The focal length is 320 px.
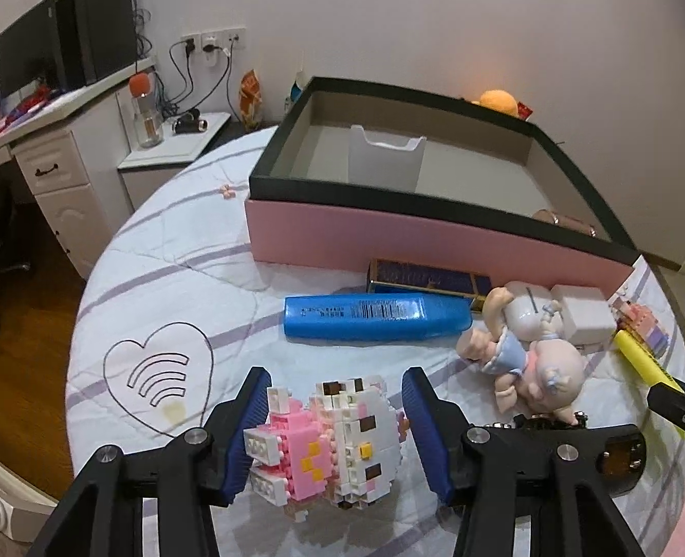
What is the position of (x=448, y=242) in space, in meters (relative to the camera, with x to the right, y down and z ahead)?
(0.062, -0.021, 0.176)

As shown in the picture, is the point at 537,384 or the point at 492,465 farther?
the point at 537,384

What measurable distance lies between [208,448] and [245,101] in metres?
1.126

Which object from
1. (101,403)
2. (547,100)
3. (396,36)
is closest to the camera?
(101,403)

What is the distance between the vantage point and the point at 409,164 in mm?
203

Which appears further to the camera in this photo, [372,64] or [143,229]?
[372,64]

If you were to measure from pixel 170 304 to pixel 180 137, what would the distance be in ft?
3.239

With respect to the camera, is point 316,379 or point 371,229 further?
point 371,229

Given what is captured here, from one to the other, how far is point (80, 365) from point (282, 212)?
0.486 feet

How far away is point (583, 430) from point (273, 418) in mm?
158

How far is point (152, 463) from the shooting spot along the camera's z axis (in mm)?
63

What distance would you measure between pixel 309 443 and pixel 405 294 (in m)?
0.107

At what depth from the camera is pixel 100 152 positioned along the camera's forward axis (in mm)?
692

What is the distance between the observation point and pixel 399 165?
0.663 feet

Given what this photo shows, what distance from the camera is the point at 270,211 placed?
0.545 ft

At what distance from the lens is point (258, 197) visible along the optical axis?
0.161 m

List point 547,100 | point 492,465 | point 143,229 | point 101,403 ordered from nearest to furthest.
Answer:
point 492,465 → point 101,403 → point 143,229 → point 547,100

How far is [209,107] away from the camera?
3.386ft

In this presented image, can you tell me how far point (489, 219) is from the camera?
0.163 meters

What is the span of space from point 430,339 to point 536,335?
0.224 feet

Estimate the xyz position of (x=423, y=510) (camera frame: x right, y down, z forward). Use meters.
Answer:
(0.036, 0.100, 0.107)

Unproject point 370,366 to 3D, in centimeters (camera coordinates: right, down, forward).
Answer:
(1.4, 4.4, 15.4)

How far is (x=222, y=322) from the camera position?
16.0cm
